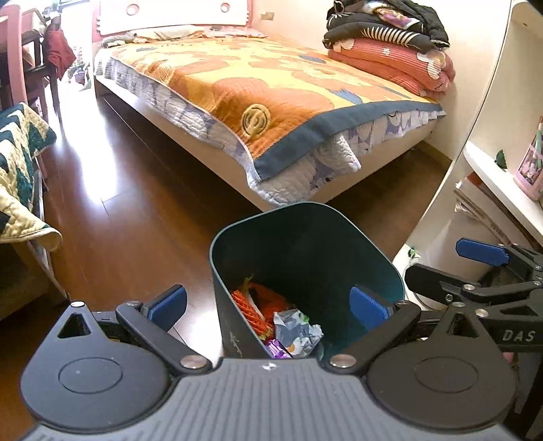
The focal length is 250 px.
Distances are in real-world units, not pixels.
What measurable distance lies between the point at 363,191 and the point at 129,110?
136.1 cm

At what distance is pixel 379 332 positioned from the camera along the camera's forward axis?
0.07 m

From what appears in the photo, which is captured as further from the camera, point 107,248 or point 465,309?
point 107,248

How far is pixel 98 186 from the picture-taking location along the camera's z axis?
2.573 ft

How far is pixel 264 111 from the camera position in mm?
417

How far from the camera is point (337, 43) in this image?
3.410 feet

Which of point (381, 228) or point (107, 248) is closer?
point (107, 248)

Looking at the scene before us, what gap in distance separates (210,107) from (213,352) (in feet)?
1.73

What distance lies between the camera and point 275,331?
0.42 meters

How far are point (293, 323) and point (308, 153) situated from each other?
30.5 centimetres

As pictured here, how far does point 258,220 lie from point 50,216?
81.2cm

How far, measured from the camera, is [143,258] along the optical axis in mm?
616

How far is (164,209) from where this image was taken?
75.5 centimetres

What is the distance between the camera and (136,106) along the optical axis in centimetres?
82.4

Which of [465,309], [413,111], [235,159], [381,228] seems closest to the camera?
[465,309]

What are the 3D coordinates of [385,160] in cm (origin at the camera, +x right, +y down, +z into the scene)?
(39.9, -22.4, 77.5)

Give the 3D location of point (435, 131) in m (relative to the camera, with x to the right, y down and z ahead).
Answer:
(1.054, -0.599, 1.253)

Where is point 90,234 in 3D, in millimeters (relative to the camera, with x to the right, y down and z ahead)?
(-543, 26, 633)

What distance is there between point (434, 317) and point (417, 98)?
1.06 meters

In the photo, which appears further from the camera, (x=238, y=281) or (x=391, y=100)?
(x=391, y=100)

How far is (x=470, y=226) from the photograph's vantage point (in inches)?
16.70

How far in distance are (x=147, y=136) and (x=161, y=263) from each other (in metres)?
0.75

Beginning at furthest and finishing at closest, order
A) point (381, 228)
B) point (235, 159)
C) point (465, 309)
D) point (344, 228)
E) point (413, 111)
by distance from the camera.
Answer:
1. point (381, 228)
2. point (413, 111)
3. point (235, 159)
4. point (344, 228)
5. point (465, 309)
